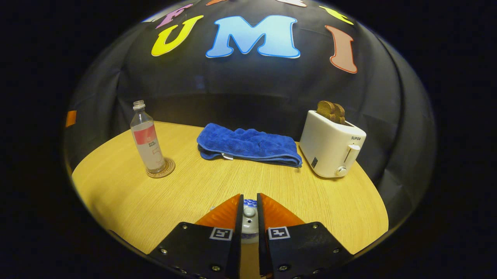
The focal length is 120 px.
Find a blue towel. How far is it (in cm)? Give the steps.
Location: (248, 146)
Edges: (196, 140), (296, 149)
Size in pixels = sqrt((296 - 196)^2 + (149 - 140)^2) = 100 px
Actual size ≈ 32.4 cm
Depth = focal length * actual size / size in pixels = 120 * 32.4 / 100 = 38.9 cm
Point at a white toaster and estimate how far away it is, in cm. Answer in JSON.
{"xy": [331, 149], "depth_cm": 25.4}
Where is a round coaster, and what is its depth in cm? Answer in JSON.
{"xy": [169, 167], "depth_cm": 28.2}
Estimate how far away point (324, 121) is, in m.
0.282
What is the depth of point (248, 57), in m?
0.360
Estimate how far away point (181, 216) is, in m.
0.163
